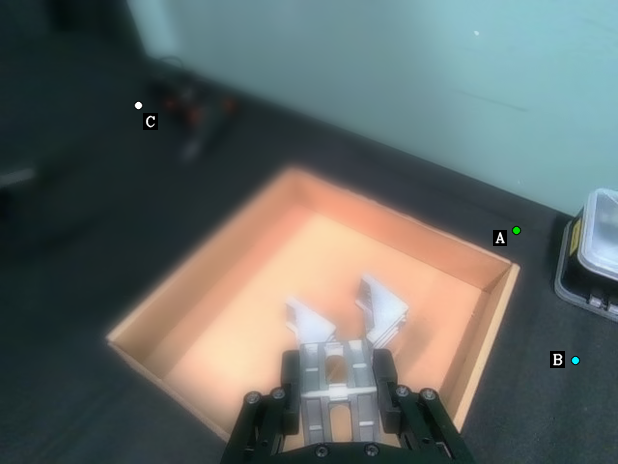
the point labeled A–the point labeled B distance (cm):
12.3
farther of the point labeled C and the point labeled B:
point labeled C
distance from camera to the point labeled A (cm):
34.9
